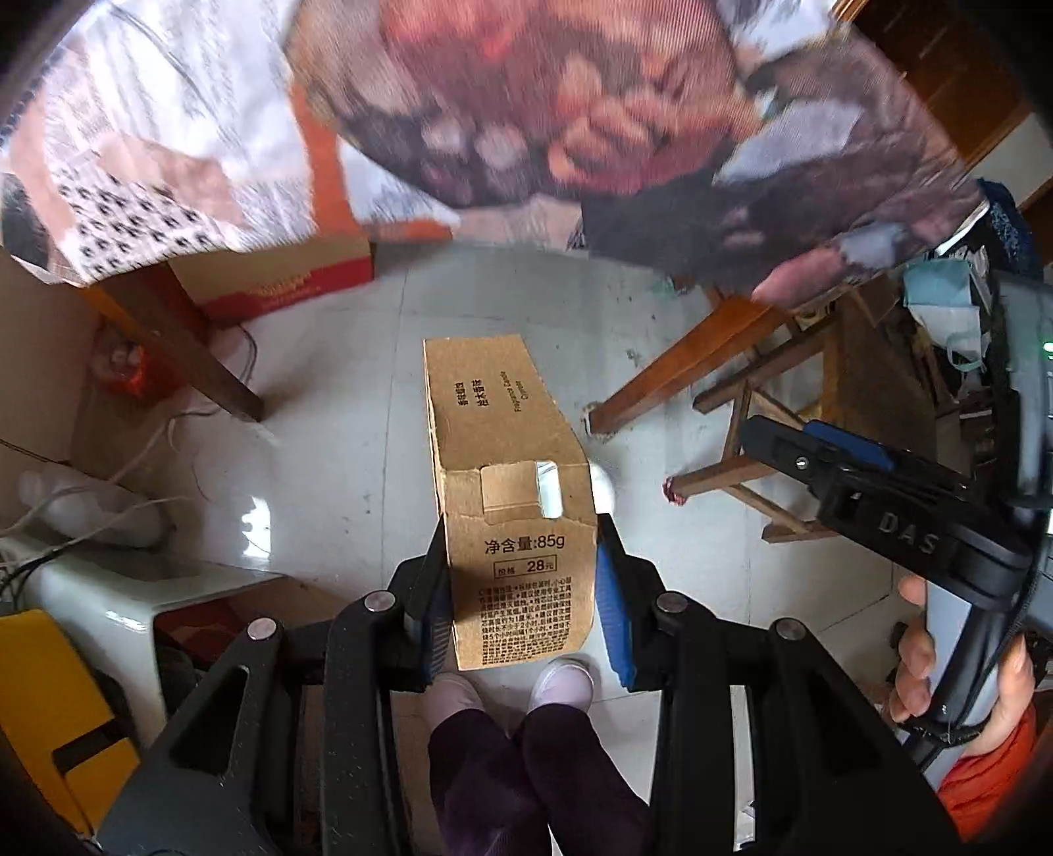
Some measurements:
**Question:** Does the small tan box at pixel column 520, row 565 measure wider than 5.1 centimeters across?
**Answer:** no

**Question:** Depth of the small tan box at pixel column 520, row 565 from the viewer? Reply in plain English.
**Answer:** It's about 10.0 centimeters away.

